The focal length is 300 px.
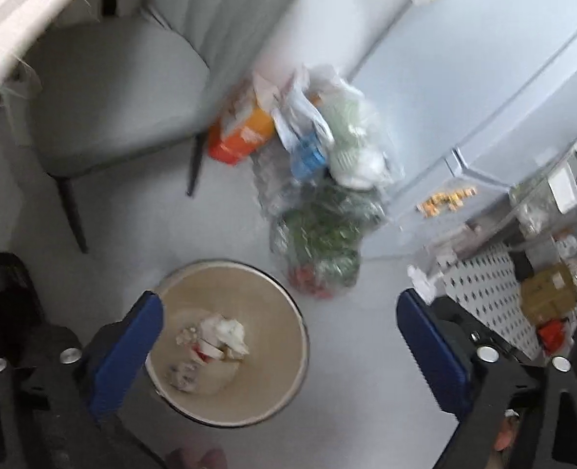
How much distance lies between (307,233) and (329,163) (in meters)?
0.208

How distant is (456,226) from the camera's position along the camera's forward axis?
3.593 ft

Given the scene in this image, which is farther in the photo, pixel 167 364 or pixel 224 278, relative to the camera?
pixel 167 364

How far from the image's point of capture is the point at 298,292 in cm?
96.7

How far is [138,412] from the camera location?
59.8cm

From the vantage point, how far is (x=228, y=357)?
59.0 cm

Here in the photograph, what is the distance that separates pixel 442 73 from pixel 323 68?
370mm

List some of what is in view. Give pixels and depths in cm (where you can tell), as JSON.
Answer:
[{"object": "round beige trash bin", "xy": [278, 288], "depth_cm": 45.4}, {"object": "white fridge", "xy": [522, 68]}]

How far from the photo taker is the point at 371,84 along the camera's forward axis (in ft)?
2.839

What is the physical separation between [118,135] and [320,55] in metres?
0.760

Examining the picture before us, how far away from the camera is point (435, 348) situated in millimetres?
83

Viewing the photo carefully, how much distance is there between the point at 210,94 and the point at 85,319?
0.635m

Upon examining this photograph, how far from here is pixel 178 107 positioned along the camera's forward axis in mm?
485

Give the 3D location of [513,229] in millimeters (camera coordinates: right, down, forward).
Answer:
(1185, 3, 1250)

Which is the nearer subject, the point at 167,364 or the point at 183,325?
the point at 167,364

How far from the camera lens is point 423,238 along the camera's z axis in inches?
43.69

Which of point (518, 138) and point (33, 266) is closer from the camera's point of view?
point (518, 138)

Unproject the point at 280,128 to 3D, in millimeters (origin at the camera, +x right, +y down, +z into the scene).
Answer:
(-21, -316, 859)
